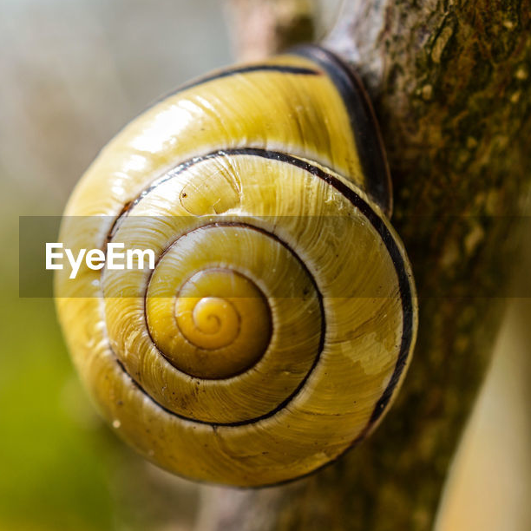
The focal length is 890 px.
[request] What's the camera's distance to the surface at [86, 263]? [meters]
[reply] That's 0.047 m.
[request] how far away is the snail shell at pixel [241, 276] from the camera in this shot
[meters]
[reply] 0.042 m from the camera.
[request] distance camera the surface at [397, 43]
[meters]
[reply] Approximately 0.045 m.
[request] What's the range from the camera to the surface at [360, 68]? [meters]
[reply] Roughly 0.047 m.
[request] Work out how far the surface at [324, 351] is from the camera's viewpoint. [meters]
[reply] About 0.042 m.
